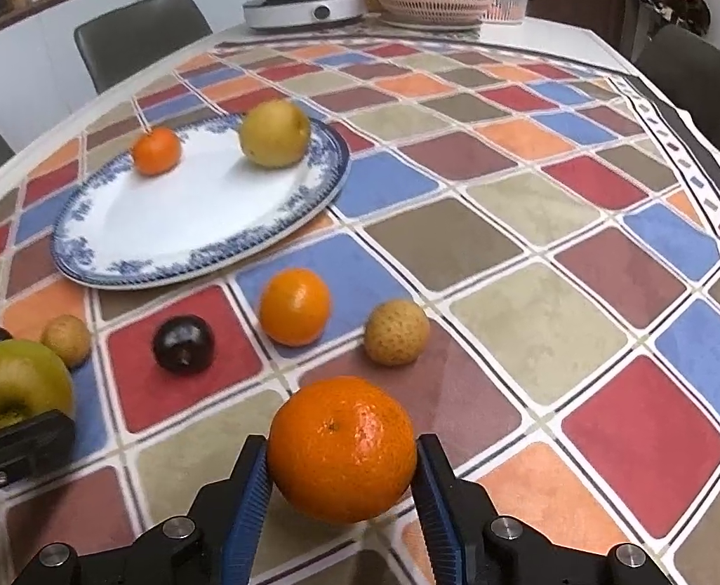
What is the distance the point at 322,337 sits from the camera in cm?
18.7

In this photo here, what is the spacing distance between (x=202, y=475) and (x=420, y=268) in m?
0.14

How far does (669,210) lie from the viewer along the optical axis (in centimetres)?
25.8

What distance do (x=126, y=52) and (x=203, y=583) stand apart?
101.3 centimetres

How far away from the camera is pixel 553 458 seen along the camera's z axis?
0.466ft

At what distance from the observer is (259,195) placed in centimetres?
26.8

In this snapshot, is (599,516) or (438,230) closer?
(599,516)

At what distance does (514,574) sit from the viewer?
0.06m

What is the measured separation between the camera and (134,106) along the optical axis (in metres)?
0.47

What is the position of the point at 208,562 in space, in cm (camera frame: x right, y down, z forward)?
(-2.7, 4.8, 6.3)

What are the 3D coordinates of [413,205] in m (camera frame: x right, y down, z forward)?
(0.032, -0.053, 0.256)

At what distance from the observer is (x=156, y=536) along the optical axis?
0.215 ft

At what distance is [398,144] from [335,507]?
27.8cm

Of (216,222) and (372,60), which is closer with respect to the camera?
(216,222)

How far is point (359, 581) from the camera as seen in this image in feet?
0.38

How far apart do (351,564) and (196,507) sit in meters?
0.07

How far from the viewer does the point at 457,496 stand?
85mm

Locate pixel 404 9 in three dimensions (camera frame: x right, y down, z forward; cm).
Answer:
(8.0, -48.5, 62.2)

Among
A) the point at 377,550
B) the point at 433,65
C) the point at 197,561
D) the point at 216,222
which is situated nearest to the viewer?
the point at 197,561

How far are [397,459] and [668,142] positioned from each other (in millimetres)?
449

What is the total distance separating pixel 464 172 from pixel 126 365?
0.24m

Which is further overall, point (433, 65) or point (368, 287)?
point (433, 65)

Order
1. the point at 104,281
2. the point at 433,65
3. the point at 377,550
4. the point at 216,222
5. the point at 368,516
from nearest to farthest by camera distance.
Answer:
the point at 368,516 < the point at 377,550 < the point at 104,281 < the point at 216,222 < the point at 433,65
